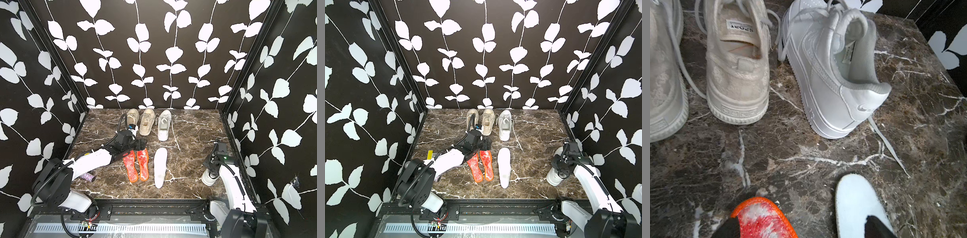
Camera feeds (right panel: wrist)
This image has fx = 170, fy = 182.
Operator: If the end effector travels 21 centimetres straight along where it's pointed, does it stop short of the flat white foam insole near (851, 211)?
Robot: No
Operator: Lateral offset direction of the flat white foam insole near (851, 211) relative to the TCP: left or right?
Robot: right
